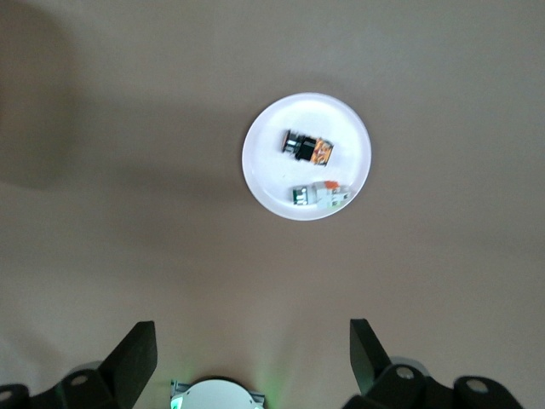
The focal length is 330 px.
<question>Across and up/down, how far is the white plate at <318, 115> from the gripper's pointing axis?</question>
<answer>Move the gripper 7.6 cm to the right and 15.1 cm up.</answer>
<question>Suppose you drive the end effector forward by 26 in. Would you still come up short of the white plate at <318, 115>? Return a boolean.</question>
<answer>false</answer>
